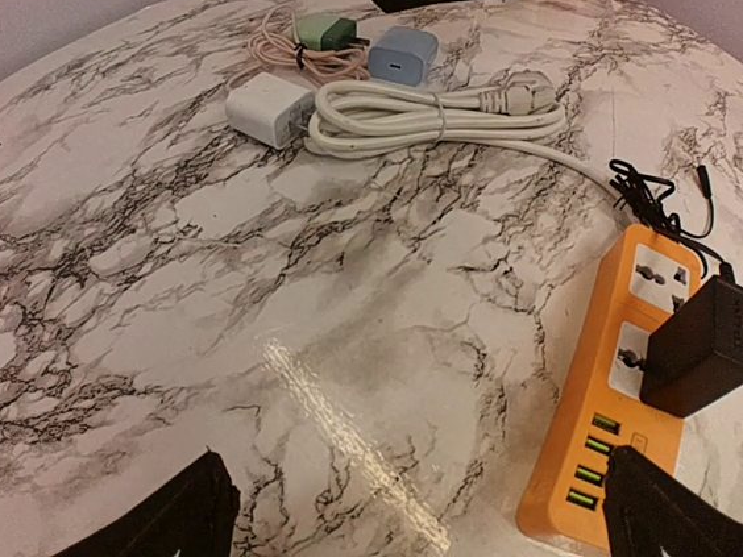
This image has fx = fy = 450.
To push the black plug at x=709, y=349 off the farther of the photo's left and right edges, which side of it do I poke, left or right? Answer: right
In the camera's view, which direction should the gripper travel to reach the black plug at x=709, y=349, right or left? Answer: right
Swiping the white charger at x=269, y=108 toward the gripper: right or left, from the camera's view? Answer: right
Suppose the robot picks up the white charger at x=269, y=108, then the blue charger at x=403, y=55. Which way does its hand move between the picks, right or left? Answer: right
